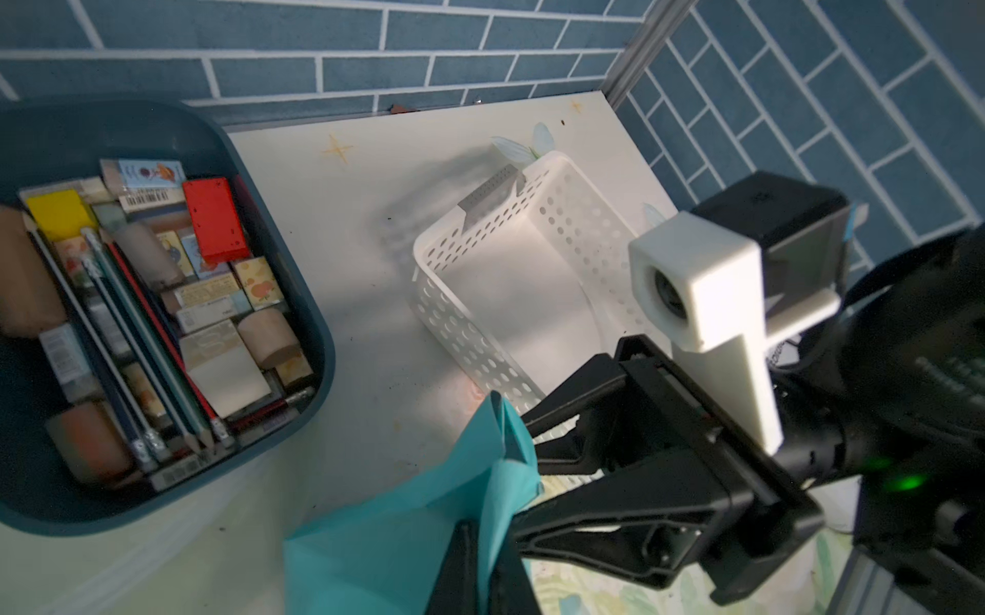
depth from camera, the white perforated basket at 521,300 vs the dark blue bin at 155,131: farther
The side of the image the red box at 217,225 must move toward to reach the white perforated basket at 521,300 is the right.
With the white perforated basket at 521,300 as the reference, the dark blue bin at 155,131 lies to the left in the picture.
